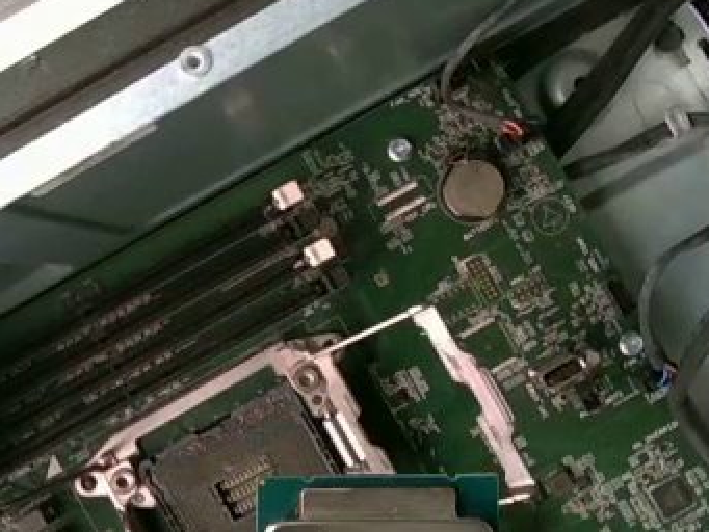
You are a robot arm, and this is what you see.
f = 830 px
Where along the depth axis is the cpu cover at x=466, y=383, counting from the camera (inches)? 10.8 in
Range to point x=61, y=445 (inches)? 10.8 in
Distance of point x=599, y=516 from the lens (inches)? 10.9 in
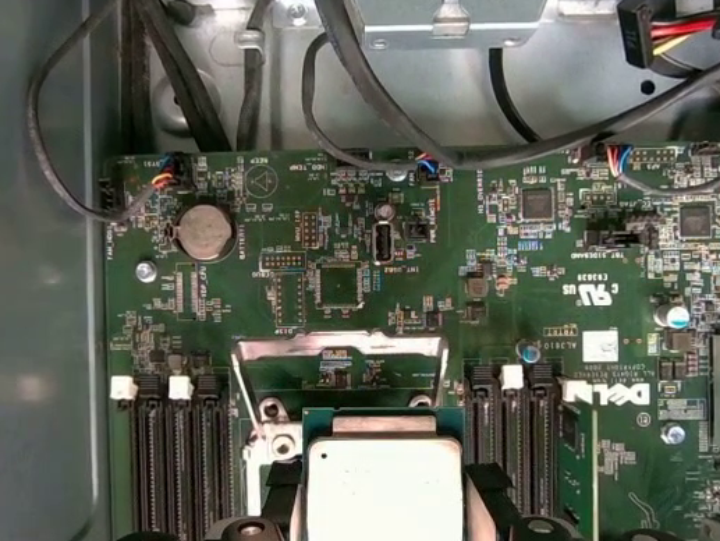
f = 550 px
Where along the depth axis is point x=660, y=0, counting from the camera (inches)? 6.4 in
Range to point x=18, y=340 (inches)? 6.2 in
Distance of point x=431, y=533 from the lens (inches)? 5.3 in
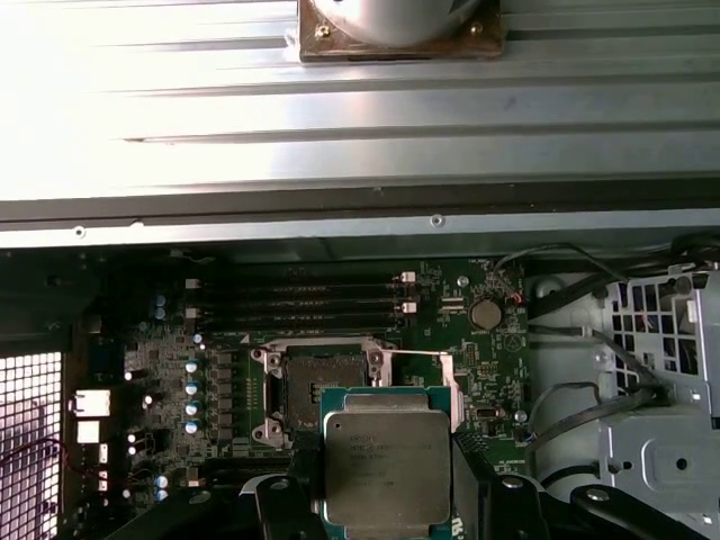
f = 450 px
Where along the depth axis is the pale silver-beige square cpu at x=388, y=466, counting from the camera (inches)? 5.7 in
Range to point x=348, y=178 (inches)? 13.2 in
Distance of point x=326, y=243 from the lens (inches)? 10.1 in
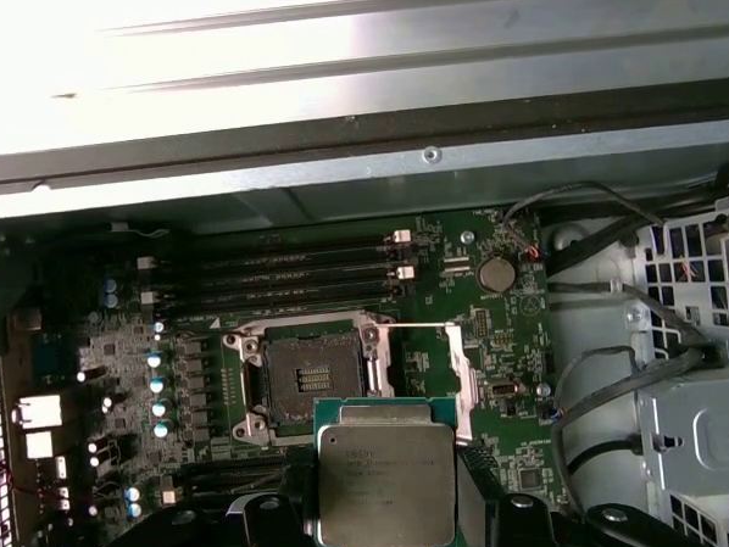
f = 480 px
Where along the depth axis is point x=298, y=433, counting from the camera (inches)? 11.2 in
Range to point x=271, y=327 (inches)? 11.3 in
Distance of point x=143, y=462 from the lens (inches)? 11.3 in
